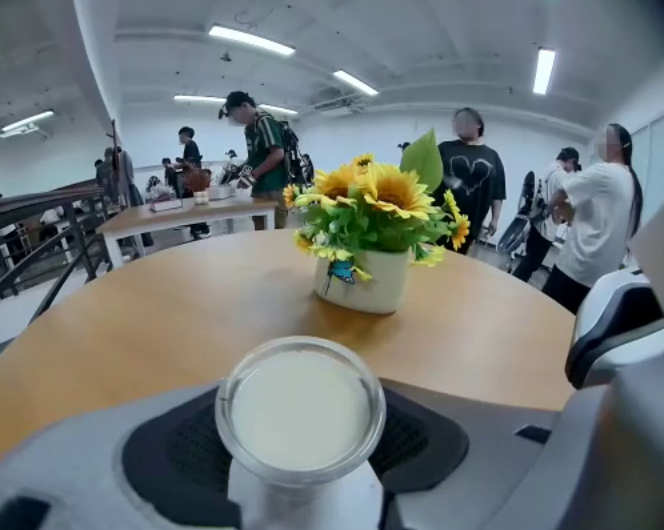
Can you tell how much farther the camera is from the point at (354, 176) than from the point at (287, 381), in cm?
14.0
